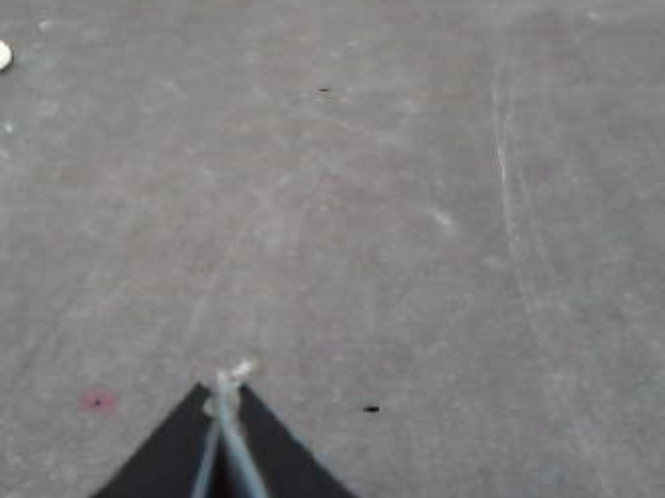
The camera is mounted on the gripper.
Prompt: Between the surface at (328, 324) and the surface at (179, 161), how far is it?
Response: Best guess: 13.2 cm.

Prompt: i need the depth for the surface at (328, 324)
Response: Around 32.6 cm.

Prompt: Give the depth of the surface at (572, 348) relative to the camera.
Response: It's roughly 32.7 cm from the lens.

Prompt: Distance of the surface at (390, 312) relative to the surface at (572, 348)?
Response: approx 6.4 cm

